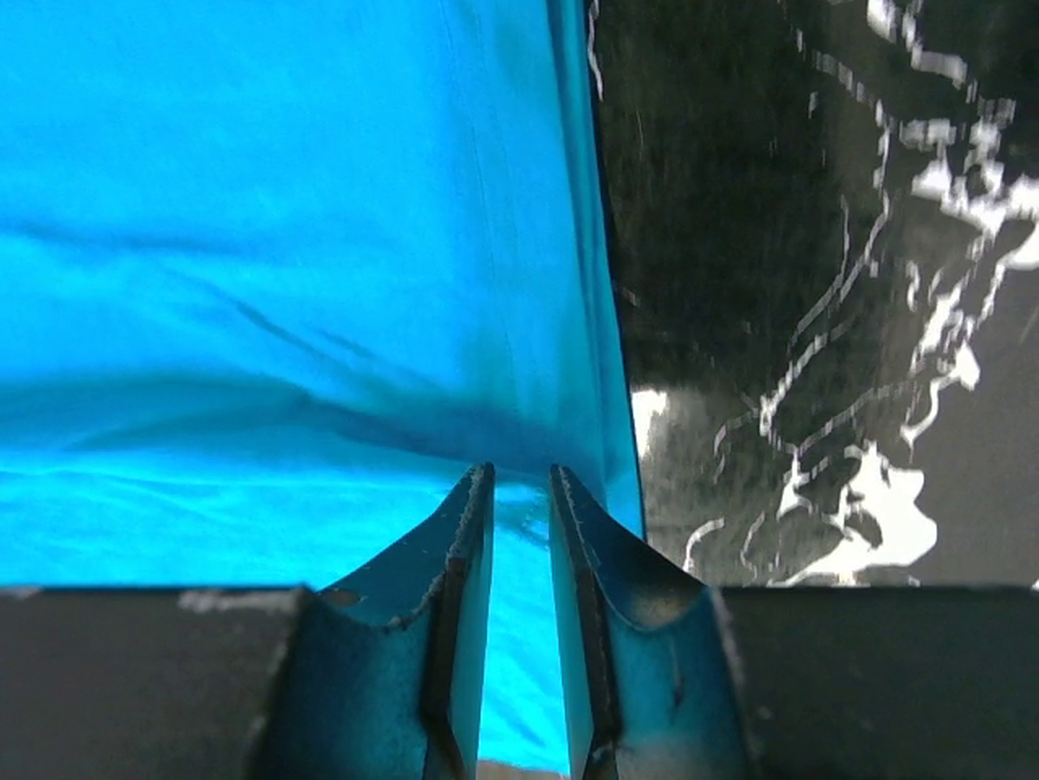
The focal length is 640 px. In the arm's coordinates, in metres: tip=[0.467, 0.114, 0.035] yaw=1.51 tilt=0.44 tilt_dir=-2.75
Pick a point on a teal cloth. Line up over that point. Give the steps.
Teal cloth: pixel (304, 288)
Where the gripper would land: (535, 436)
Offset right in the picture ≈ -0.060 m
Offset up in the picture ≈ 0.037 m
Picture right, in the arm's axes = (cos(yaw), sin(yaw)) = (cos(1.51), sin(1.51)) = (0.061, 0.998)
Picture up, in the arm's axes = (-sin(yaw), cos(yaw)) = (-0.998, 0.061)
Move = offset right * picture right + offset up * picture up = -0.060 * (0.061, 0.998) + 0.037 * (-0.998, 0.061) = (-0.041, -0.058) m
Goal = tip + move = (0.467, 0.114) + (-0.041, -0.058) = (0.426, 0.056) m
Length of the move = sqrt((-0.041)^2 + (-0.058)^2) = 0.071 m
Already lined up (within 0.02 m)? 0.071 >= 0.02, so no
